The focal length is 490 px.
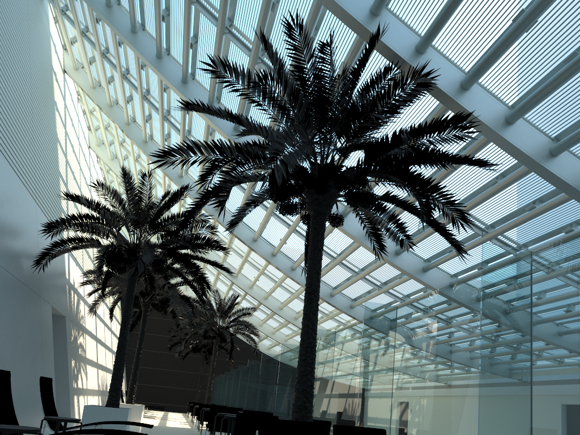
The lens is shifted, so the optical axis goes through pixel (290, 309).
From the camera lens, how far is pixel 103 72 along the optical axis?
56.8ft

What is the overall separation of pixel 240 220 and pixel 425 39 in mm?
4447

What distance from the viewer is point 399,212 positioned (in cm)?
1233

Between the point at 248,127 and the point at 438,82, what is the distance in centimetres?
326

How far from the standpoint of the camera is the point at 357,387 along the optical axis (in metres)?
8.38

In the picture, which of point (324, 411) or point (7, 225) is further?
point (7, 225)

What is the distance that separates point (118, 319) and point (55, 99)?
1863 centimetres

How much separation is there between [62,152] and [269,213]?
7.72 meters

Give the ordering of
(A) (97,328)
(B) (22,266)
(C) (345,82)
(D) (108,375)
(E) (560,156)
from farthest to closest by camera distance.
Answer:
(D) (108,375)
(A) (97,328)
(B) (22,266)
(E) (560,156)
(C) (345,82)

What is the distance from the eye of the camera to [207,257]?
25381 millimetres

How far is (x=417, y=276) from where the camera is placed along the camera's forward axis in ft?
46.9

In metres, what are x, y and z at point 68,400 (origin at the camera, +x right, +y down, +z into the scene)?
(-6.85, 2.81, 15.30)

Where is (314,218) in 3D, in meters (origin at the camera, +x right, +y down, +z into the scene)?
(0.39, -1.44, 7.82)

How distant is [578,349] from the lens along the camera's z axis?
153 inches

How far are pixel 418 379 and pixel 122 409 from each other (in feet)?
25.4

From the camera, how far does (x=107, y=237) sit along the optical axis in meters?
12.1

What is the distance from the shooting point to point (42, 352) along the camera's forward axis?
40.8 ft

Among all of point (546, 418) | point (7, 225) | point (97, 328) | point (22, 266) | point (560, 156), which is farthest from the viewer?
point (97, 328)

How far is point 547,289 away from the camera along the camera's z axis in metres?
4.30

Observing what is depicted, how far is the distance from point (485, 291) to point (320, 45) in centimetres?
423

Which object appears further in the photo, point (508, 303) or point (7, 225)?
point (7, 225)

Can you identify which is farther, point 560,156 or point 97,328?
point 97,328

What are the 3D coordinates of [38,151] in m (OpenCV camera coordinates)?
(-7.02, -4.40, 13.76)
